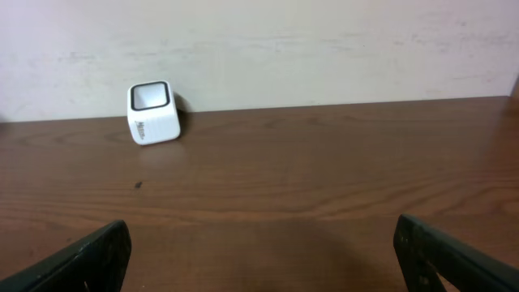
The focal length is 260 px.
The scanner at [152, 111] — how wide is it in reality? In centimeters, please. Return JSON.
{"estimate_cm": 8.6}
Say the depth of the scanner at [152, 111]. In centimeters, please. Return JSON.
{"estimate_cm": 47.4}
